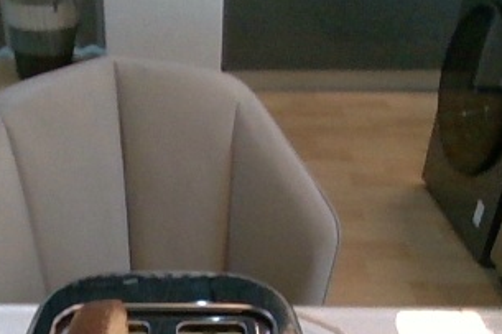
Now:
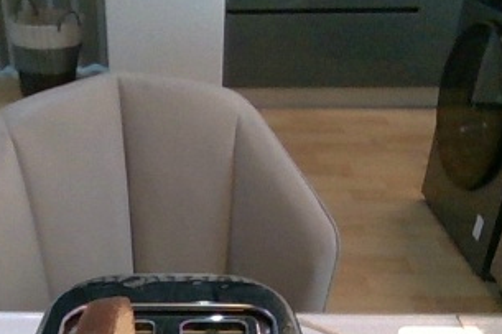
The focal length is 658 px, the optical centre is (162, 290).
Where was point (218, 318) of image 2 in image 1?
[215, 319]
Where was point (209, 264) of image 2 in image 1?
[208, 252]
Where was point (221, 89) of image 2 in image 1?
[220, 74]
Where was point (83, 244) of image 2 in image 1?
[78, 233]
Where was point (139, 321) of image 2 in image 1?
[133, 323]
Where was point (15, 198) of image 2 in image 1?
[9, 186]
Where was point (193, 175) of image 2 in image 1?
[191, 162]
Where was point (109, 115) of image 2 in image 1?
[105, 101]
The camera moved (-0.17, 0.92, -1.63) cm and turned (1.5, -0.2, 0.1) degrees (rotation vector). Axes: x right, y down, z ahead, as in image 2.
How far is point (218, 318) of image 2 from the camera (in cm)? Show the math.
In image 1: (215, 319)
Lens distortion: small
Without the rotation = (215, 319) rotated by (-1.5, 0.2, -0.1) degrees = (217, 336)
Shift in y = 336 - 318 = 18 px
Pixels from centre = 336 - 290 = 46 px
Depth = (focal length * move down - pixels from centre * move ahead) / shift = (658 * 0.92 - 46 * (-1.63)) / 18 = (605.36 - (-74.98)) / 18 = 680.34 / 18 = 37.8 cm
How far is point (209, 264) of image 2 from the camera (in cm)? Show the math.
In image 1: (208, 252)
Lens distortion: small
Without the rotation = (208, 252) rotated by (-1.5, 0.2, -0.1) degrees = (210, 269)
Shift in y = 269 - 264 = 5 px, too small to triangulate
Estimated depth ~ 91.6 cm
